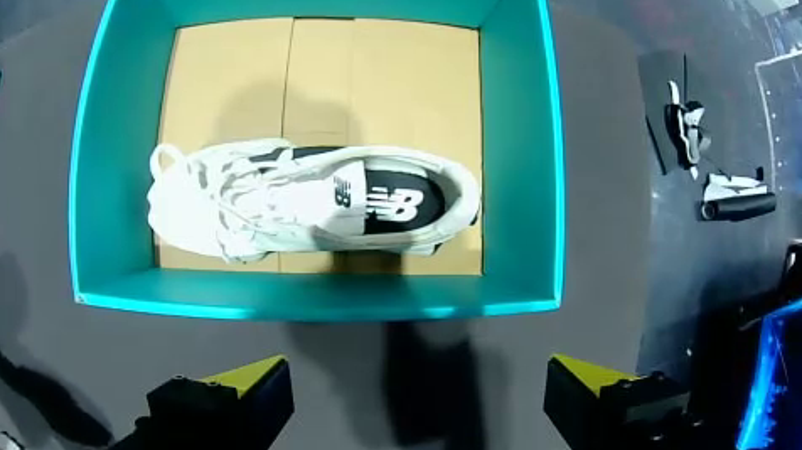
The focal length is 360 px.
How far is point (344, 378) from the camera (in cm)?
35.5
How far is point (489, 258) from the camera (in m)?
0.362
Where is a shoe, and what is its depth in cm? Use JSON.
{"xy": [245, 201], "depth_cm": 24.6}
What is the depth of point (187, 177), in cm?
24.4
